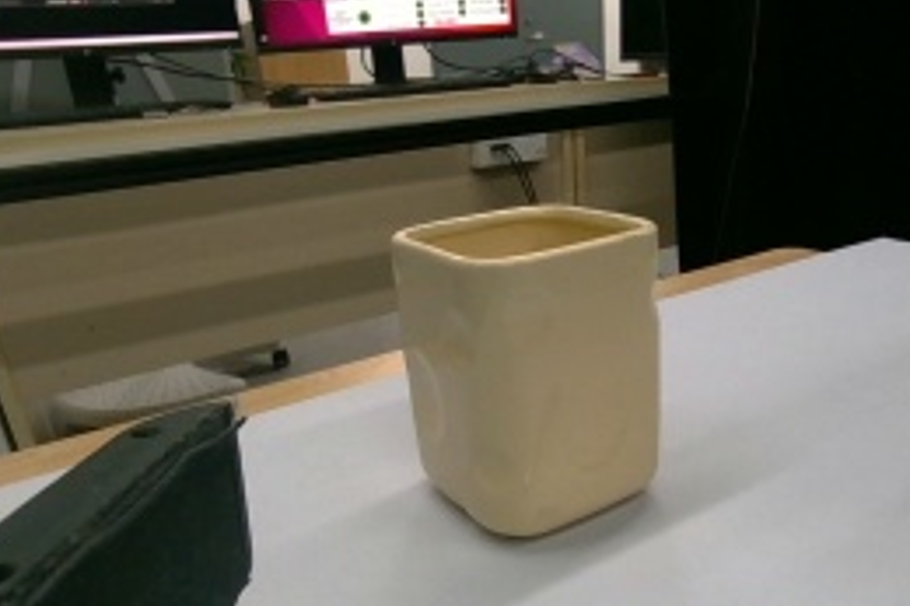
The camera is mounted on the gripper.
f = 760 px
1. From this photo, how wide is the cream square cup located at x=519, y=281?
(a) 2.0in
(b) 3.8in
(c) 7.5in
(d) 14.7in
b
